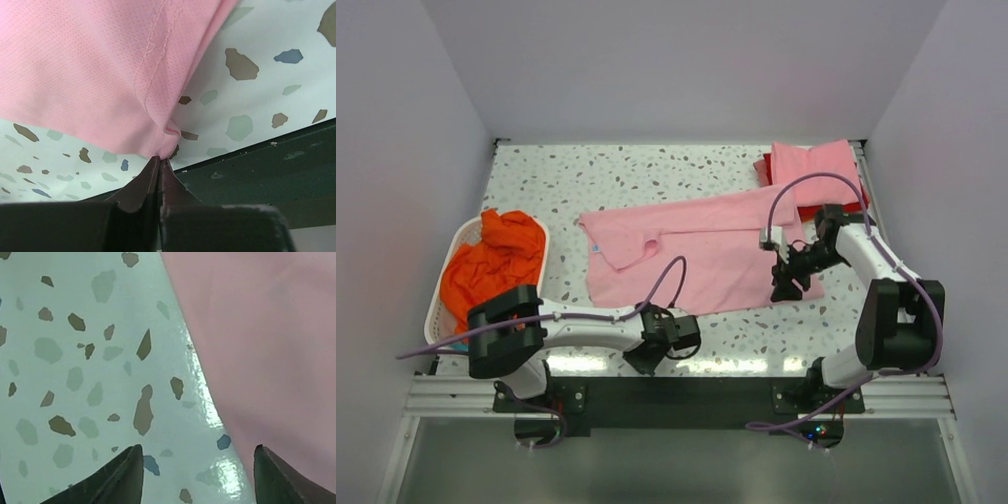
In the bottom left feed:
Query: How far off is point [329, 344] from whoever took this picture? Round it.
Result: 19 centimetres
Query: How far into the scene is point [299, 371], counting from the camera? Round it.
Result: 20 centimetres
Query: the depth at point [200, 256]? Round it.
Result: 21 centimetres
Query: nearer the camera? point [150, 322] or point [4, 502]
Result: point [150, 322]
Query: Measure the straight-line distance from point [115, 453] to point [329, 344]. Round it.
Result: 14 centimetres
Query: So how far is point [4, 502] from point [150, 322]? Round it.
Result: 17 centimetres
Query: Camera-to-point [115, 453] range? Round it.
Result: 24 centimetres
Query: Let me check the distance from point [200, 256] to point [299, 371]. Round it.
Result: 8 centimetres
